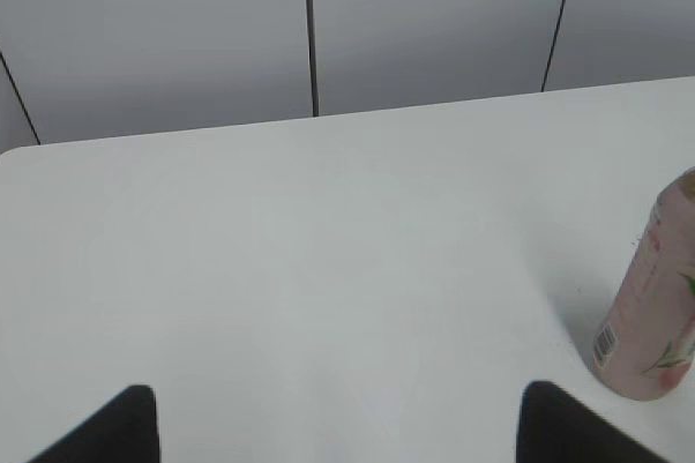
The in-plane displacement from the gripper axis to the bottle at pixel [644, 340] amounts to 199 mm to the right and 104 mm down.
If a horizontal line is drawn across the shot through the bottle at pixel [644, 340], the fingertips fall below it.
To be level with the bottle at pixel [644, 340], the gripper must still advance 225 mm.
